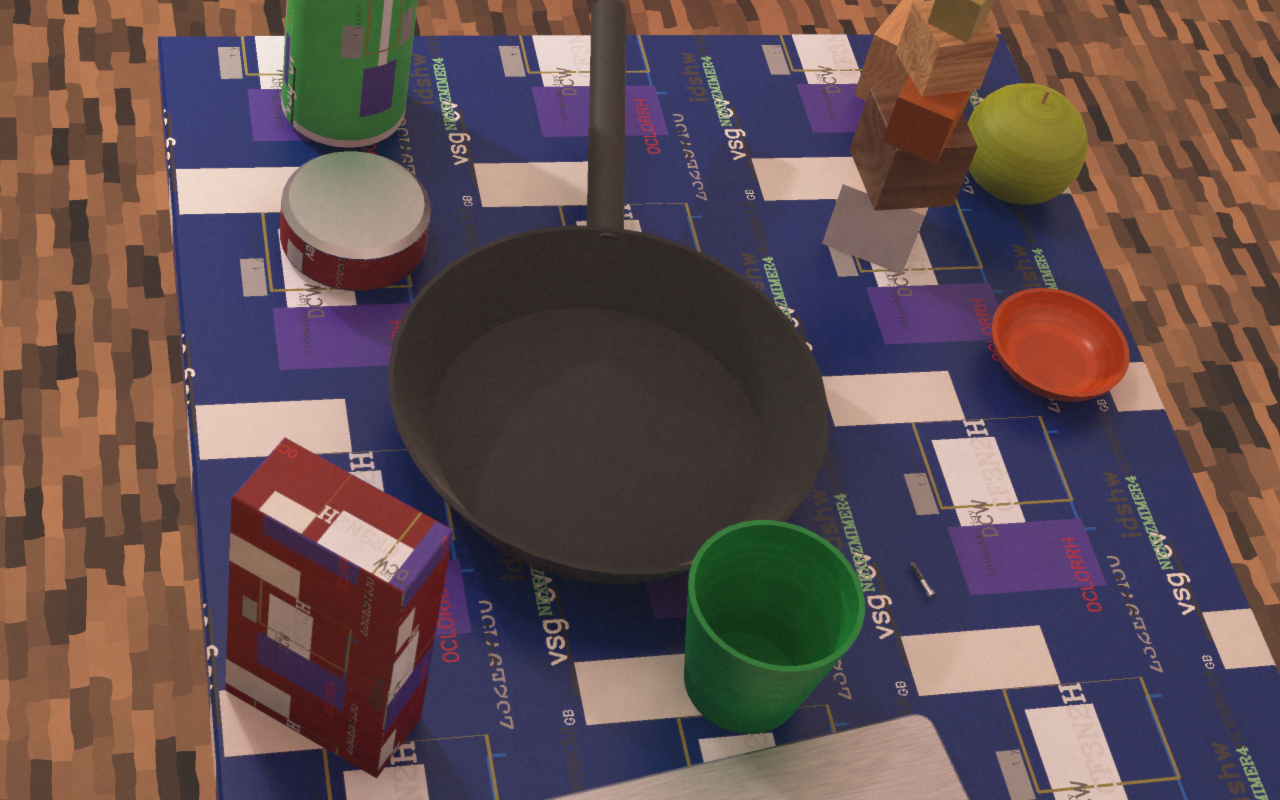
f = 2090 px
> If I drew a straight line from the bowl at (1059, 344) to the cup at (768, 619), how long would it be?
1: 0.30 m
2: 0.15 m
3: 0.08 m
1
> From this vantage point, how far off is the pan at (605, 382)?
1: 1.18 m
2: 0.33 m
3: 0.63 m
1
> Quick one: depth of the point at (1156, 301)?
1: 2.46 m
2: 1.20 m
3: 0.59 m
1
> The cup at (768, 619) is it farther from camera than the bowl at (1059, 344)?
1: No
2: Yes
1
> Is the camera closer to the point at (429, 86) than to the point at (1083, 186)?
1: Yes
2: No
1
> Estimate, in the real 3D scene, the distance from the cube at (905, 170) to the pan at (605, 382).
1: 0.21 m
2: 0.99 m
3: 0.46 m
1
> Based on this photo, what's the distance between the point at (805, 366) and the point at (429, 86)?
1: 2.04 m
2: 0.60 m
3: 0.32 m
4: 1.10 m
3
